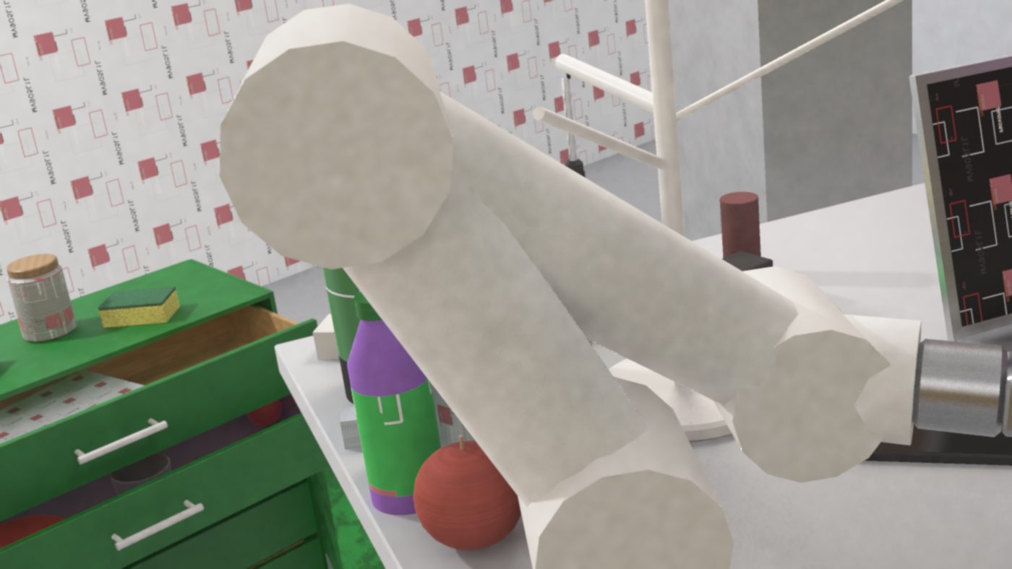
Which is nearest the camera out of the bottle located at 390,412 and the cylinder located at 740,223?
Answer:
bottle
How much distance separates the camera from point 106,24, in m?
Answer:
3.480
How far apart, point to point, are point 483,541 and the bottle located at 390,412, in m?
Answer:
0.109
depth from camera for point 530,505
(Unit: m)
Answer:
0.584
